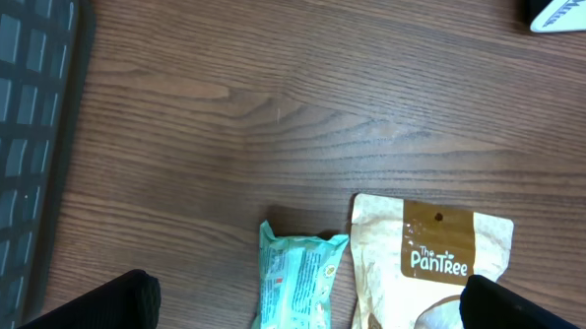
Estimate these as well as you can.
Question: In the camera image, which one lacks the other on its left side: the PanTree pouch at [423, 244] or the teal packet at [298, 259]?
Answer: the teal packet

Question: If the arm was aimed at the PanTree pouch at [423, 244] but stopped at the teal packet at [298, 259], on which side of its target did it miss, right or left?
Answer: left

